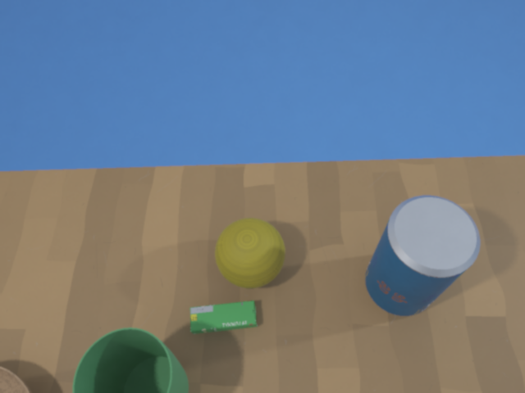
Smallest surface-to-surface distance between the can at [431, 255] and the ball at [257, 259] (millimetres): 79
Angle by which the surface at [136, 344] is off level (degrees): 86
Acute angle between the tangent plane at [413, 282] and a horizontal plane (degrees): 90
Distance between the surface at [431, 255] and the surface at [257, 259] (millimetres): 144
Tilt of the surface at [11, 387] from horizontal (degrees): 37
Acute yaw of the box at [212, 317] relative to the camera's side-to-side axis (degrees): 6
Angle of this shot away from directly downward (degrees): 29
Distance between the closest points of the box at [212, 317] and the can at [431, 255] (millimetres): 109
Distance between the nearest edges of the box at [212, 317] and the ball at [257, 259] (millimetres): 12
